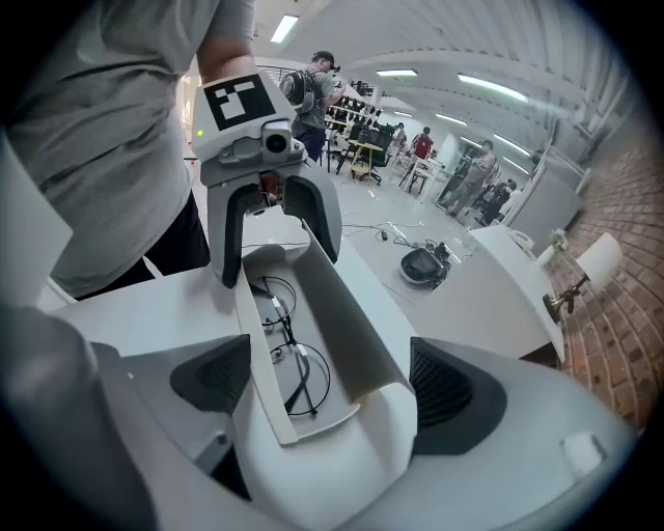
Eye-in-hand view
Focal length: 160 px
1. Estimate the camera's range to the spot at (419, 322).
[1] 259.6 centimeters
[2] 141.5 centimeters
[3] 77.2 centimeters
3
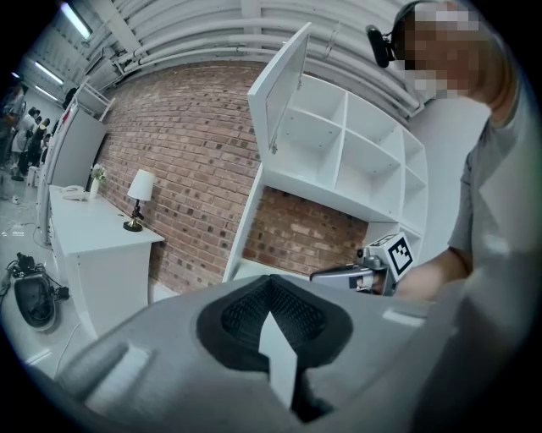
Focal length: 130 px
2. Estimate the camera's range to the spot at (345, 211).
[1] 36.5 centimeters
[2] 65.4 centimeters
2
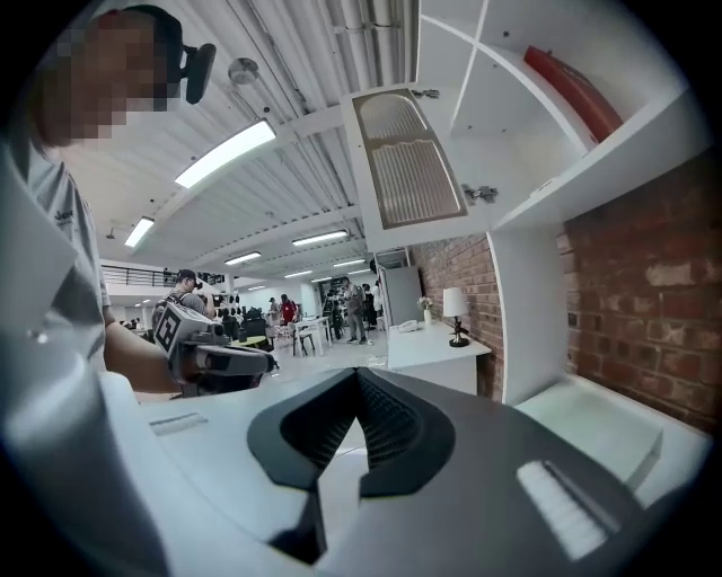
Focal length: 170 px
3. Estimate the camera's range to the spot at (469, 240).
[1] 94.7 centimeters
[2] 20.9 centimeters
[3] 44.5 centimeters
1
